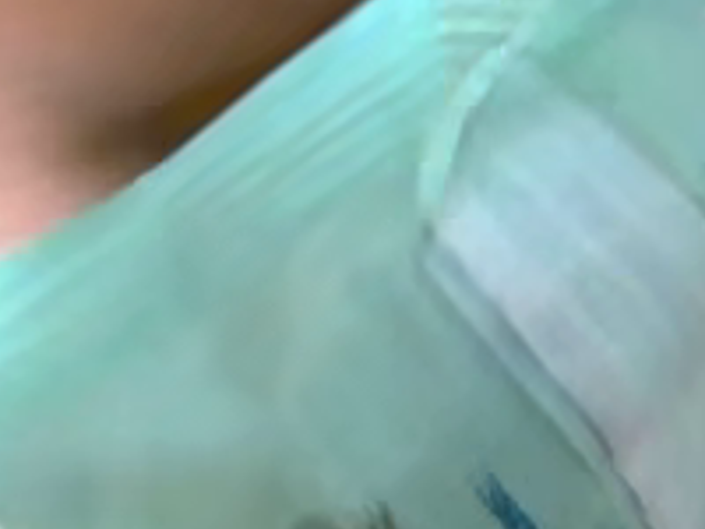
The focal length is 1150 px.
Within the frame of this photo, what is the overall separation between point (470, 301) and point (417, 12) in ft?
0.07

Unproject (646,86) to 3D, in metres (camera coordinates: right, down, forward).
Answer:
(0.024, -0.014, 0.092)

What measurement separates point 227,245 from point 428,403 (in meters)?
0.02

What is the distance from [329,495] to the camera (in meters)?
0.09

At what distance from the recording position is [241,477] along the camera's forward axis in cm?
9.2

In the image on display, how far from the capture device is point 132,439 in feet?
0.31

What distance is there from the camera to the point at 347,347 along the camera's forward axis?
92mm

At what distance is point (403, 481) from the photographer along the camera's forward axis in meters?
0.09

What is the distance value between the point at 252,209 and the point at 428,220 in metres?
0.01

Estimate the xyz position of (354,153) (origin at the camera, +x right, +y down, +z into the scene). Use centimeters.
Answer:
(0.1, -0.8, 9.3)

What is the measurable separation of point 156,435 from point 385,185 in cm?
2.6

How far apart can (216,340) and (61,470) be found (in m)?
0.01

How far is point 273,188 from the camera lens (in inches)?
3.71

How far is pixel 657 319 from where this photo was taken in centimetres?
9.3

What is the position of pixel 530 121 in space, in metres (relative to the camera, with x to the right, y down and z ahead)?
(0.014, -0.011, 0.092)

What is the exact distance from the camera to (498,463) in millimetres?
91

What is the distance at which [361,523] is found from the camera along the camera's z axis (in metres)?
0.09
